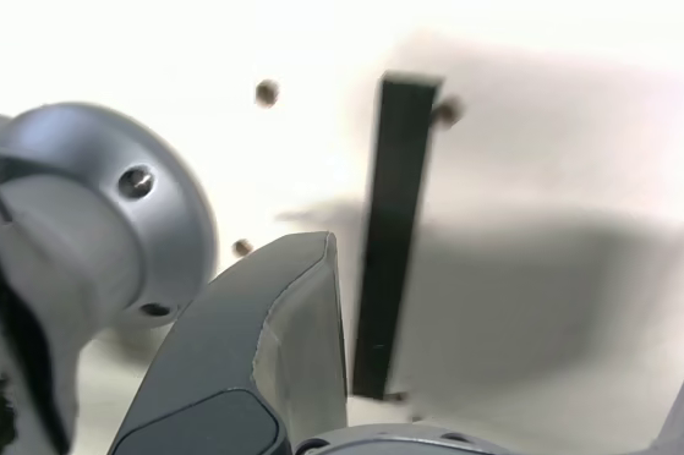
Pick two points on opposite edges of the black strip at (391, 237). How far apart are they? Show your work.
Physical size ≈ 1.7 cm
Opposite edges: (367, 233), (410, 240)
Apparent size = √((410 − 367)² + (240 − 233)²) = 44 px
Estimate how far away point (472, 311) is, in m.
0.199
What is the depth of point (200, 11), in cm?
16.2
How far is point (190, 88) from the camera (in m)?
0.177
